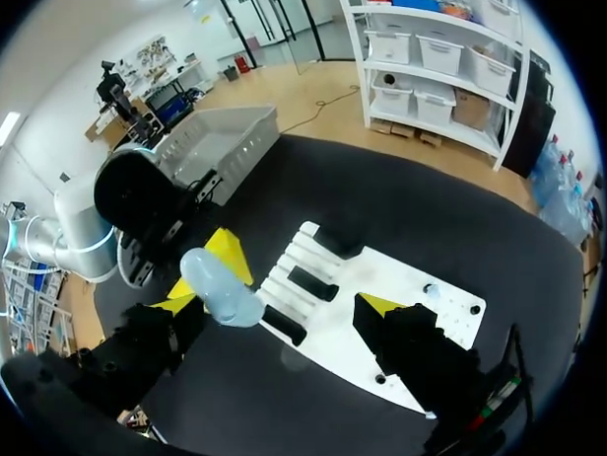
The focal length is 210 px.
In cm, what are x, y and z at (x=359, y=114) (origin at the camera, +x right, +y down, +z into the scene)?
(52.8, -103.5, 166.2)

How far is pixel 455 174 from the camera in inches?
43.96

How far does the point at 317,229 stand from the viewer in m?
0.269

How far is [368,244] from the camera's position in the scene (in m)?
0.274

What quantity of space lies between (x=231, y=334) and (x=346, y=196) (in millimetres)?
267

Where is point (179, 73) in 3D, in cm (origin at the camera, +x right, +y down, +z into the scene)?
(-229.5, -296.8, 262.7)

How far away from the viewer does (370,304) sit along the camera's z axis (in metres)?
0.090

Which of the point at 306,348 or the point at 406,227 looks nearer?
the point at 306,348

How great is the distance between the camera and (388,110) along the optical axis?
1308mm

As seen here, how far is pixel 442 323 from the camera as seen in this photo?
0.627 feet

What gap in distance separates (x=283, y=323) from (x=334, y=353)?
7.2 centimetres

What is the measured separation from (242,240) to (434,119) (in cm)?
150.7

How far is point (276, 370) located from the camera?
21.7 cm

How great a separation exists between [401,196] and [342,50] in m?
3.463

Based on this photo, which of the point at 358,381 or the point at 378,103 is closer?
the point at 358,381

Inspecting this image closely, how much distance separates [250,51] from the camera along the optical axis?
2.912 metres

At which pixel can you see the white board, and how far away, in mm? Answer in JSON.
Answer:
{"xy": [325, 339], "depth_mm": 222}

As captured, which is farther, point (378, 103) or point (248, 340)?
point (378, 103)
